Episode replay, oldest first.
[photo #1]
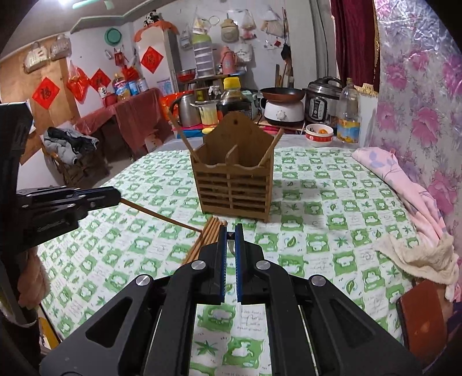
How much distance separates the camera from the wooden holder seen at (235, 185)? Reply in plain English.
From the look of it, the wooden holder seen at (235, 185) is 320 mm from the camera.
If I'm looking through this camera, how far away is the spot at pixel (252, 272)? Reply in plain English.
Seen from the camera, the spot at pixel (252, 272) lies at a depth of 78 mm.
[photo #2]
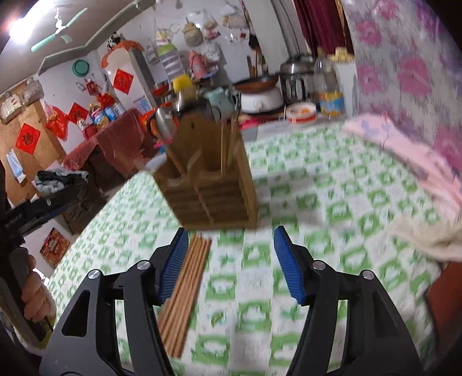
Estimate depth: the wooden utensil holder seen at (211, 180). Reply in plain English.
In this image, the depth of the wooden utensil holder seen at (211, 180) is roughly 248 mm.
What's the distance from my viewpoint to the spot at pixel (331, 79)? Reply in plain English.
In this image, the depth of the spot at pixel (331, 79) is roughly 502 mm.
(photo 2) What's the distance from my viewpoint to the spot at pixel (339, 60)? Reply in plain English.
The spot at pixel (339, 60) is at a depth of 526 mm.
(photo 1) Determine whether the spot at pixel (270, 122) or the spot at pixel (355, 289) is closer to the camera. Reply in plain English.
Of the spot at pixel (270, 122) and the spot at pixel (355, 289), the shallower in depth is the spot at pixel (355, 289).
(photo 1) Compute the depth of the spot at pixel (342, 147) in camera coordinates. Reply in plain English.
Along the camera's viewing axis, the spot at pixel (342, 147) is 594 mm out.
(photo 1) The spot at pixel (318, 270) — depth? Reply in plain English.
From where the picture was taken, the spot at pixel (318, 270) is about 227 mm away.
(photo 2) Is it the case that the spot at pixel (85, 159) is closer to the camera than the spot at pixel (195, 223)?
No
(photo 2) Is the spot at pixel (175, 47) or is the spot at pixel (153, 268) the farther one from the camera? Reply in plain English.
Comparing the spot at pixel (175, 47) with the spot at pixel (153, 268), the object at greater depth is the spot at pixel (175, 47).
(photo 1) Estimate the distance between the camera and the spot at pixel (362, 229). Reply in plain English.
The range from the camera to the spot at pixel (362, 229) is 271 mm.
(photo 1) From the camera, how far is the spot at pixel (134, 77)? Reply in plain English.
The spot at pixel (134, 77) appears at a camera distance of 2205 mm.
